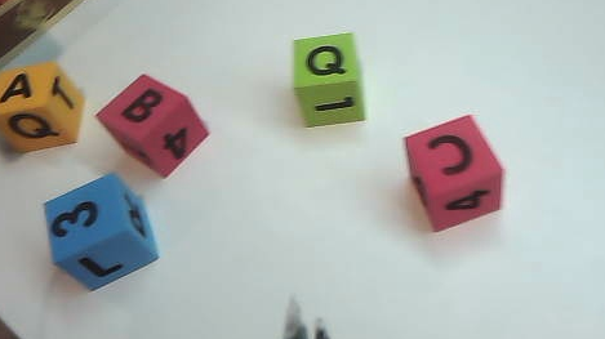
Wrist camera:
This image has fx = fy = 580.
> With the lime-green cube near (325, 62) as the goal, is the required motion of the red block near (457, 172) to the left or to the right in the image?
A: left
B: right
A
> From this view, does the lime-green cube near (325, 62) appear narrower than 1 inch?
A: No
B: Yes
A
> To put the blue cube near (102, 239) where the lime-green cube near (325, 62) is, should it go right or left in the photo?
A: left
B: right
B
> In image coordinates, must the blue cube near (102, 239) move up or down to reach the red block near (457, 172)?
A: down
B: up
B
> width of the red block near (457, 172) less than 1 inch?
A: No
B: Yes
A
> Based on the image, is the blue cube near (102, 239) more than 7 inches across?
A: No
B: Yes
A
> I need the image direction: is the red block near (457, 172) up or down from the lime-green cube near (325, 62) in this shot?
A: up
B: down
B
